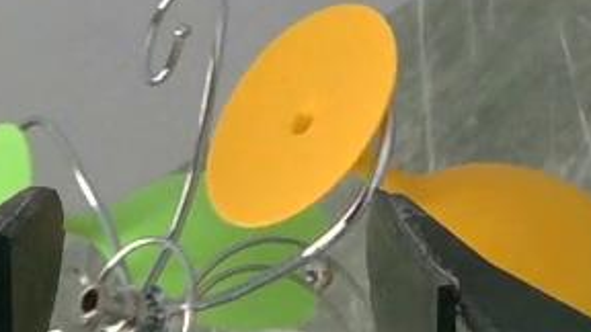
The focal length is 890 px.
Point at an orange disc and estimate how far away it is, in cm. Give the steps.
Position in the image: (306, 105)
Endpoints: (226, 218), (378, 15)
Apparent size = sqrt((378 - 226)**2 + (218 - 15)**2) = 254 px
Real size ~ 7.3 cm
Depth = focal length * real size / apparent size = 890 * 7.3 / 254 = 25.6 cm
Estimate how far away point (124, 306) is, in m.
0.302
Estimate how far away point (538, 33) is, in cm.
62.3
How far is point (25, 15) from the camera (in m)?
0.684
